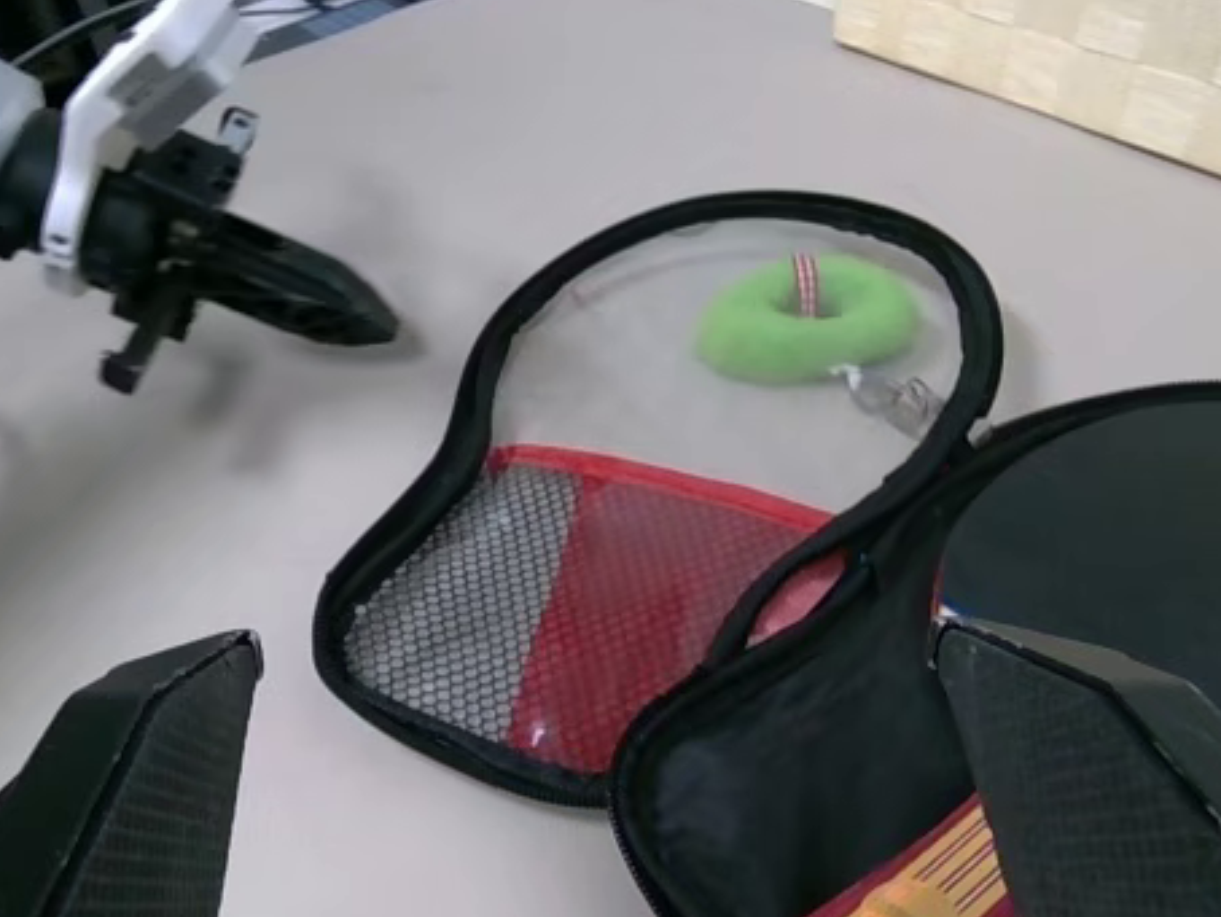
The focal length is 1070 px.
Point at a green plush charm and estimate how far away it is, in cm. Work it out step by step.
Location: (805, 315)
Opposite edges: (697, 348), (907, 289)
Size in pixels = √((907 - 697)² + (348 - 289)²) = 218 px
Real size ≈ 7.4 cm
Distance = focal length × real size / size in pixels = 1070 × 7.4 / 218 = 36.3 cm
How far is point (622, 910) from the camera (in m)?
0.252
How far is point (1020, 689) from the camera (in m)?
0.091
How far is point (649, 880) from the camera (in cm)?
24.7
